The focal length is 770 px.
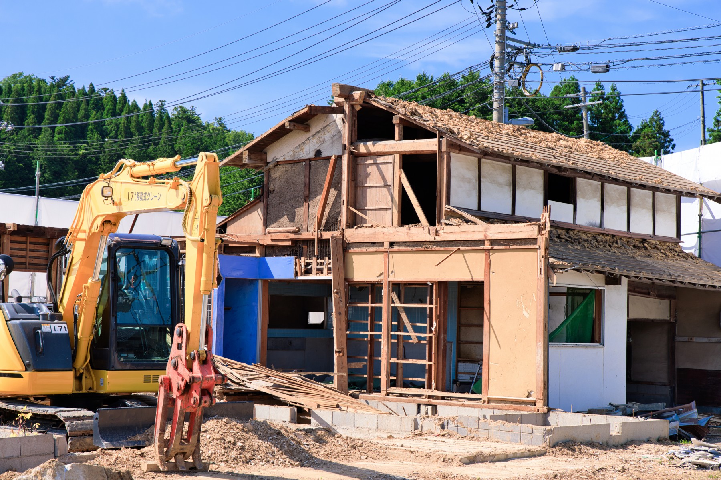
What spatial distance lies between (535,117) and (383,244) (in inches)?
1335

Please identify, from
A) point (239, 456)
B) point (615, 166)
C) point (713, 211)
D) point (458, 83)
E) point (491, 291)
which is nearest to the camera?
point (239, 456)

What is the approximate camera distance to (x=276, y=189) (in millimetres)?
21000

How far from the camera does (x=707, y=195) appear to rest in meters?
22.9

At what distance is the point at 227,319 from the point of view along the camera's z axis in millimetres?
20484

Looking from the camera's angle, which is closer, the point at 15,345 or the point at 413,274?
the point at 15,345

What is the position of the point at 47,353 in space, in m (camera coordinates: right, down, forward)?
(-4.48, 1.63, 11.02)

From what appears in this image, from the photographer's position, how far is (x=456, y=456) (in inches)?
442

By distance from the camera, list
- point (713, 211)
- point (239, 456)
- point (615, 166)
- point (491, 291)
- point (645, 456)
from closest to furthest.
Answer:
1. point (239, 456)
2. point (645, 456)
3. point (491, 291)
4. point (615, 166)
5. point (713, 211)

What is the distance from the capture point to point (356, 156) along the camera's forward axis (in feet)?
62.3

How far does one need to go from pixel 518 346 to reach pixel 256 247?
7.90 m

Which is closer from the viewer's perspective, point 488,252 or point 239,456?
point 239,456

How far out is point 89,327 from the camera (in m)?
11.3

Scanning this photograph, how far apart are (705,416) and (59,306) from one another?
1508 centimetres

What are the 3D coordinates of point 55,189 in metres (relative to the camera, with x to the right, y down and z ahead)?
(-24.97, -4.15, 63.09)

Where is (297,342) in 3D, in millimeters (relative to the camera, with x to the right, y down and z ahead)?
(-1838, 2993, 22422)

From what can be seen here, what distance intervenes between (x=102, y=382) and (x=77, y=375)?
19.2 inches

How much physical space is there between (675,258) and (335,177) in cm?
1034

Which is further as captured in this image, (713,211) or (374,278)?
(713,211)

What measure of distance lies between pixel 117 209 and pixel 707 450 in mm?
10393

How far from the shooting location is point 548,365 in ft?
51.3

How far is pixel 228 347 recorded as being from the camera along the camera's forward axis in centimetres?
2023

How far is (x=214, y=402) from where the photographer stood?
29.9 feet
